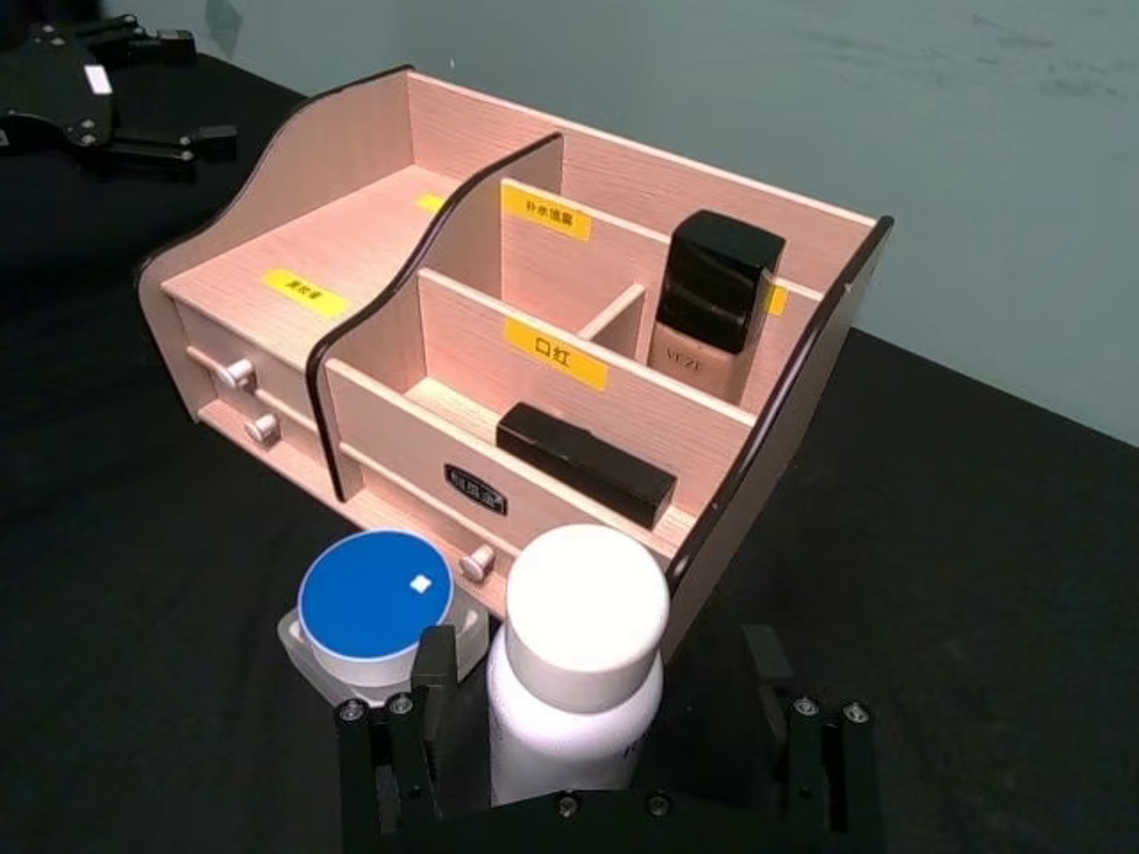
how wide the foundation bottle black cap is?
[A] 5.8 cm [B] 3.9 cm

B

